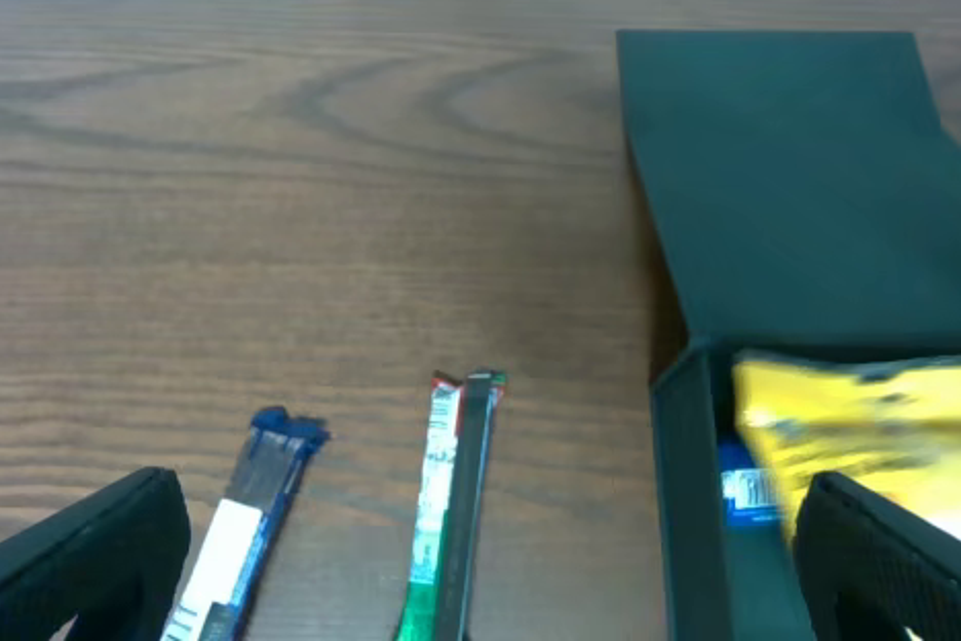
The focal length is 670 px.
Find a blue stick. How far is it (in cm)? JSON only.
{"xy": [245, 516], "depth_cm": 31.0}
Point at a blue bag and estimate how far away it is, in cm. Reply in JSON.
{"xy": [750, 494], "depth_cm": 29.5}
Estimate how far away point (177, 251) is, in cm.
38.5
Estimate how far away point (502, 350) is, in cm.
36.4
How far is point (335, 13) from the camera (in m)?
0.454
